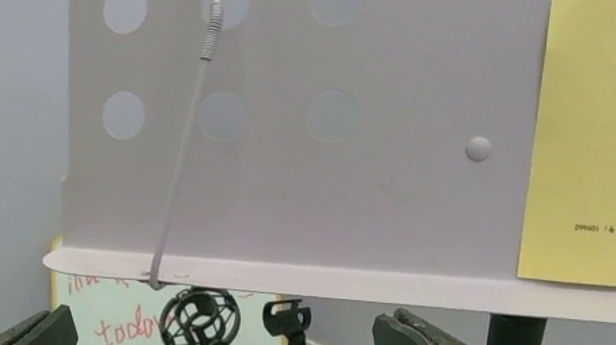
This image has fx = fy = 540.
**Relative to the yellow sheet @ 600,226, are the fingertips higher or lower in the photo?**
Lower.

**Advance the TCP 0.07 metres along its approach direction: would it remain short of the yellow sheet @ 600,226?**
No.

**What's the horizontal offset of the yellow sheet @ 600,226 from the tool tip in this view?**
Right 0.126 metres.

